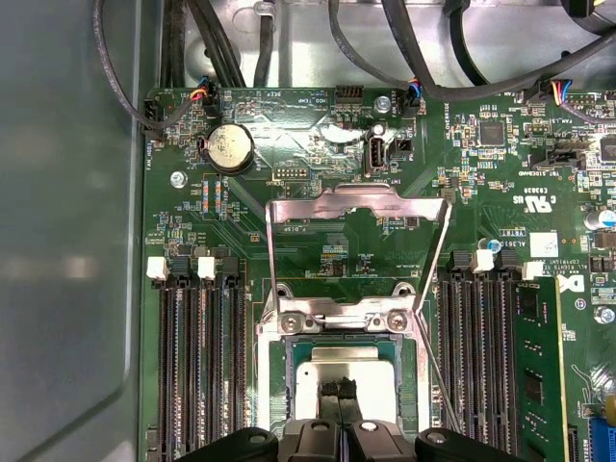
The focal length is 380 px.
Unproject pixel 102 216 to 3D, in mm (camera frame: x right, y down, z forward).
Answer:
(-78, -8, 145)

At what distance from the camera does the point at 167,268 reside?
0.16 metres

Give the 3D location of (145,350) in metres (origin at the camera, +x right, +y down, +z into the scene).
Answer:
(-0.071, 0.050, 0.166)

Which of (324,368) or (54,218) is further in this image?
(324,368)

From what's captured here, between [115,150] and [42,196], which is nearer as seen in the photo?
[42,196]

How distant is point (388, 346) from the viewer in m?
0.17

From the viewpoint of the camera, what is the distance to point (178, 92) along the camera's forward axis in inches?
7.02

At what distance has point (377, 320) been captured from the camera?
16.6cm

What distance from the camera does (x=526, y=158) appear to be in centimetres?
17.9

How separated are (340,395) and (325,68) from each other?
0.15 meters

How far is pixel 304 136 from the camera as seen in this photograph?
177mm

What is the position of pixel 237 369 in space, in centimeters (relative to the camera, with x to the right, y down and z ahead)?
(-3.0, 5.8, 16.7)

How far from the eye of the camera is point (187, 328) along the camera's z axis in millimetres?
166

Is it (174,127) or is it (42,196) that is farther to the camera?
(174,127)

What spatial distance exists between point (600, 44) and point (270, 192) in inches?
6.23

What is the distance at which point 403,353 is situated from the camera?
6.60 inches

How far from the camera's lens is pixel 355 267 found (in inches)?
6.83

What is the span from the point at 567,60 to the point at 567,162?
45mm

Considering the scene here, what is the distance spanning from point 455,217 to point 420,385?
78 millimetres

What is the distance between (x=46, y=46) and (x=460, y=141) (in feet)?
0.54

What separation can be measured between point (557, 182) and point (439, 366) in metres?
0.10

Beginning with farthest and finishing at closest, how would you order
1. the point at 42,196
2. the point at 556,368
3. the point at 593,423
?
the point at 593,423
the point at 556,368
the point at 42,196

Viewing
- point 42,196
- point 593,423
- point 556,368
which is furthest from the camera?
point 593,423
